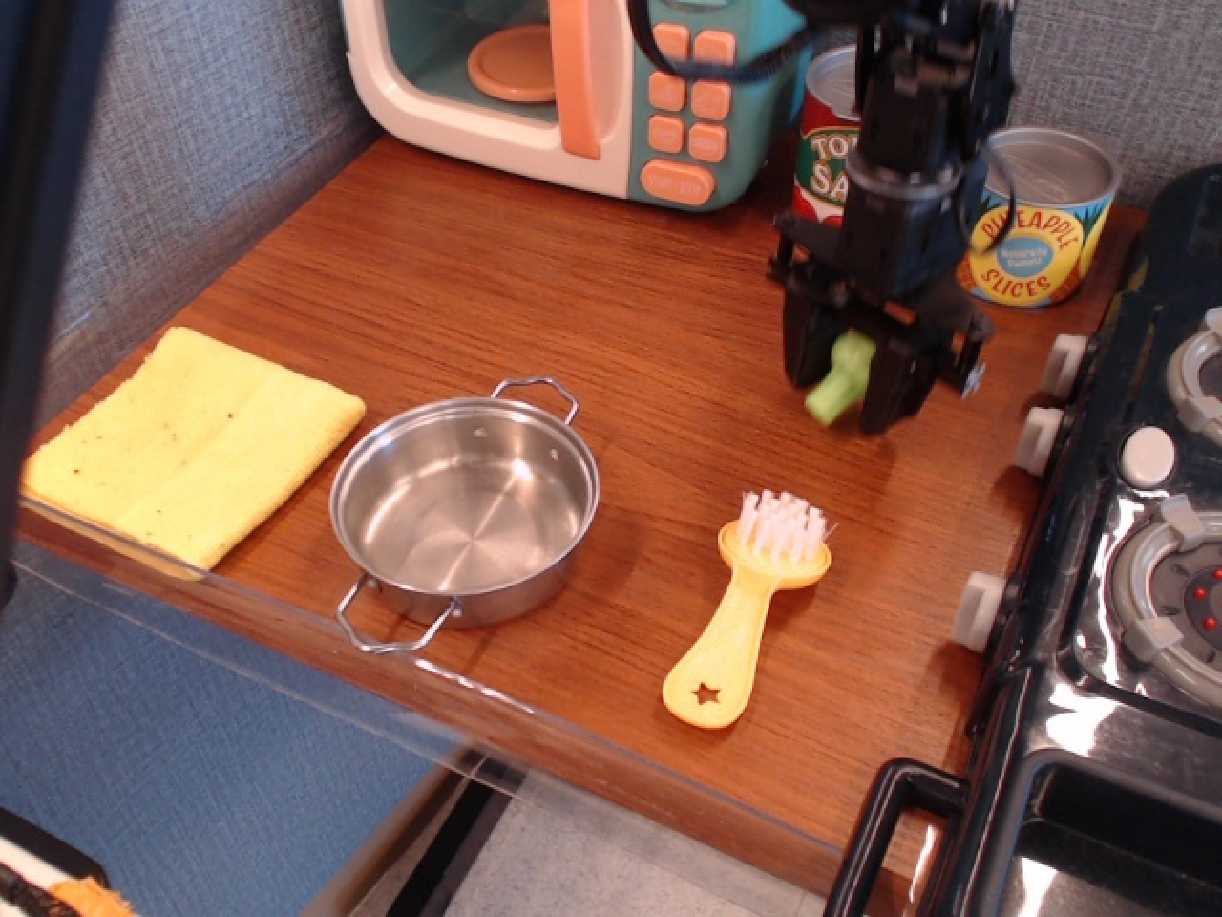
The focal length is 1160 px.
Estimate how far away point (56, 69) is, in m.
0.14
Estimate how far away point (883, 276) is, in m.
0.43
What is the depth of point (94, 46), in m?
0.14
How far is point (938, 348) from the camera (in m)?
0.44
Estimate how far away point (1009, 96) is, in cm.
40.2
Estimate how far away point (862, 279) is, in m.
0.43
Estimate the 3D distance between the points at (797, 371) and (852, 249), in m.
0.07
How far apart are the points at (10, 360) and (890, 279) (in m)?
0.33
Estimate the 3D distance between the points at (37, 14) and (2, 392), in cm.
4.7
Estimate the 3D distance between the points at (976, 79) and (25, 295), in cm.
30.7
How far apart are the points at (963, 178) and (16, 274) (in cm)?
34.6
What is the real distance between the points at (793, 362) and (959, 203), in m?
0.10
